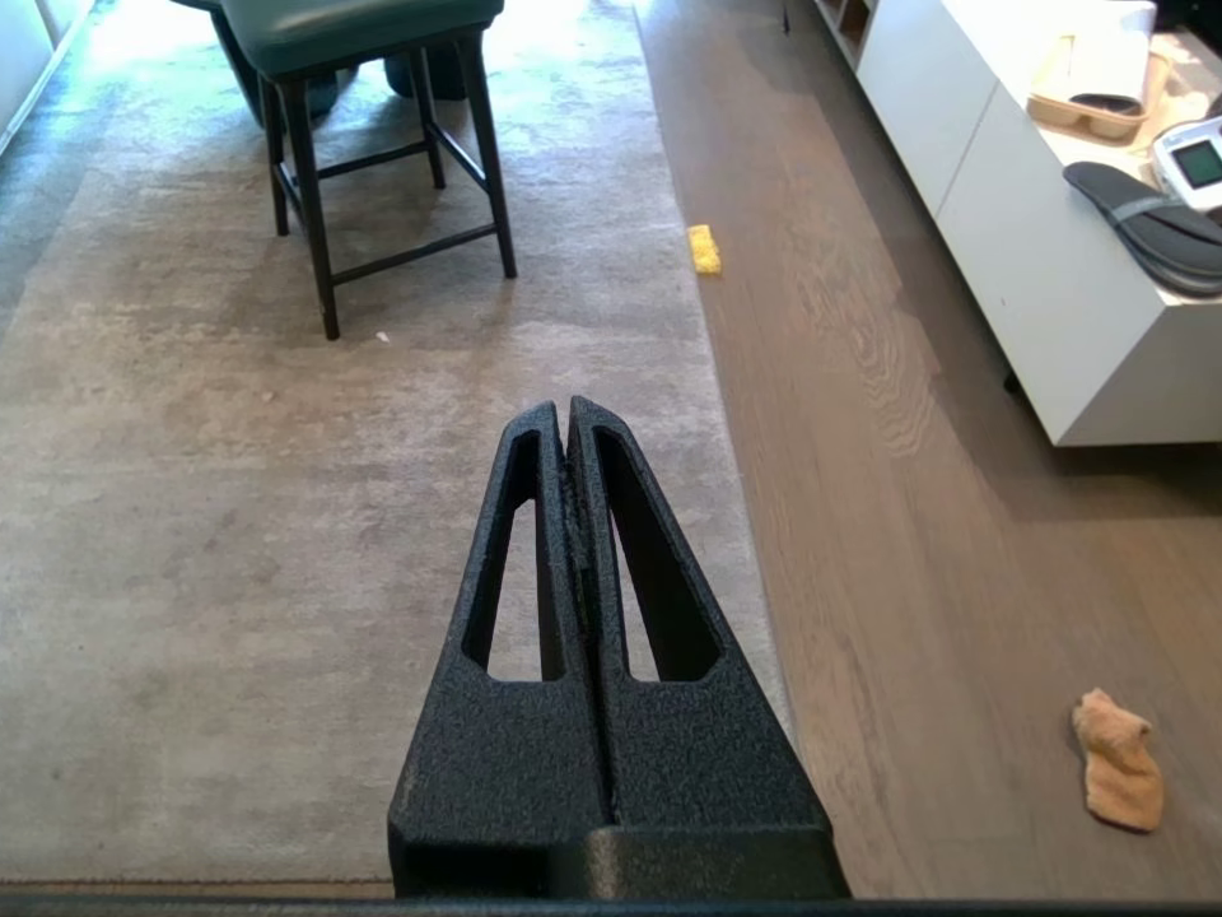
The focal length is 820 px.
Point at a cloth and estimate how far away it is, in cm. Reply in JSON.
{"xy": [1116, 759], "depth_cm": 106.1}
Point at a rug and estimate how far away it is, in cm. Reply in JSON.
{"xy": [213, 534], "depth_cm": 137.6}
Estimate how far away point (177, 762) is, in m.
1.149
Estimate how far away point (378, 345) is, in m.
1.628
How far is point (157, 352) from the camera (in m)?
1.644
